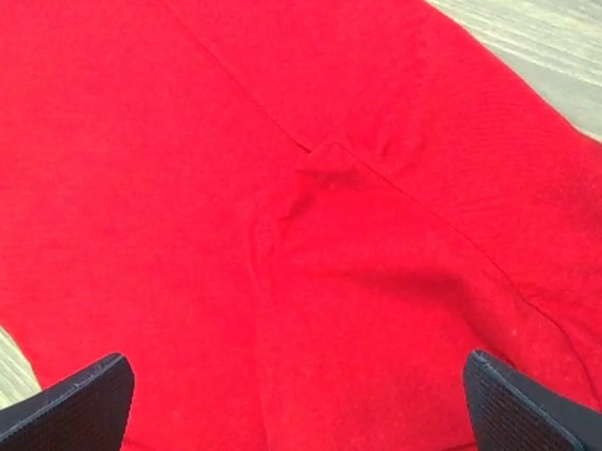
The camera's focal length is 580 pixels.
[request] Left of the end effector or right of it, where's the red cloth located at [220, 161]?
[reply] Left
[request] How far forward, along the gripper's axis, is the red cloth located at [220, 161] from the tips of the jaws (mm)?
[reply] Approx. 213 millimeters
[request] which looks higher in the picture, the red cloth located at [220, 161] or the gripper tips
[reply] The red cloth located at [220, 161]
